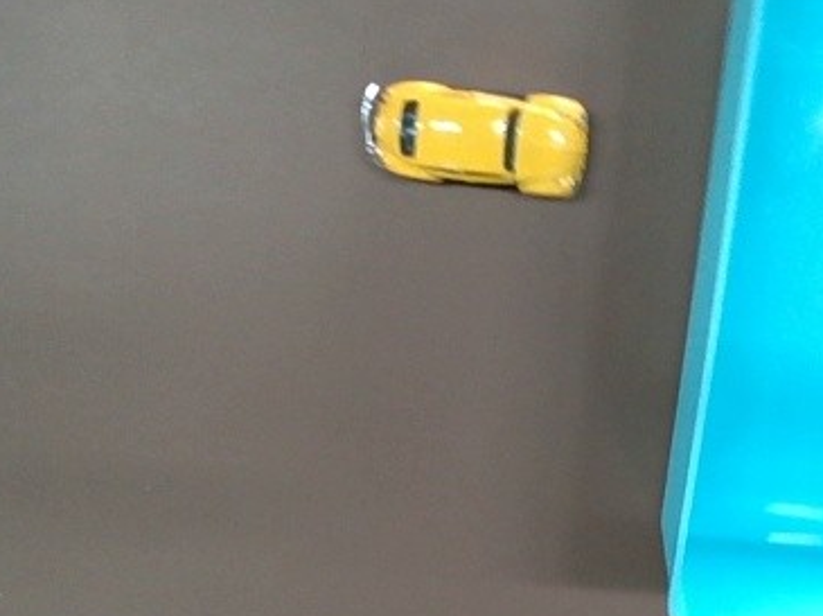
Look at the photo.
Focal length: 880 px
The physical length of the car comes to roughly 117 mm.
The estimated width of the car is 44 mm.
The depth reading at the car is 423 mm.
